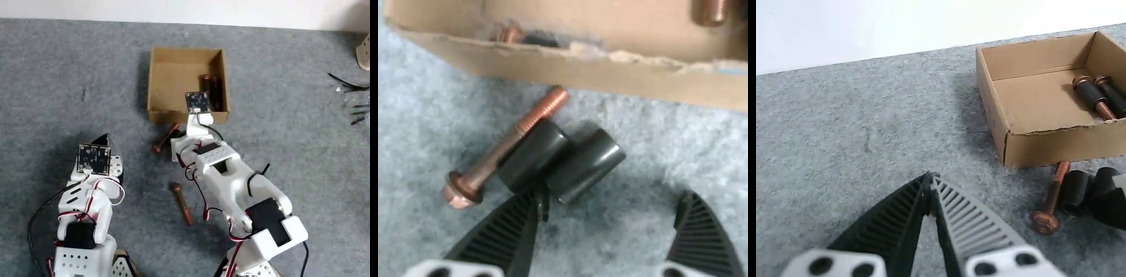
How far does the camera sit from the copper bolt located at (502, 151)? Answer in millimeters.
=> Depth: 123 mm.
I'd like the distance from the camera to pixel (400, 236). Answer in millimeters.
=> Estimated at 136 mm.
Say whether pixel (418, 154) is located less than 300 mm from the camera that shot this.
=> Yes.
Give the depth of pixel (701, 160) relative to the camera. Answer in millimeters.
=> Roughly 114 mm.
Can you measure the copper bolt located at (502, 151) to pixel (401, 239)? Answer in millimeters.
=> It comes to 74 mm.
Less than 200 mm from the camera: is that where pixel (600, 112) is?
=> Yes.
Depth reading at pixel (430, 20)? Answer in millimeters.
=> Maybe 108 mm.
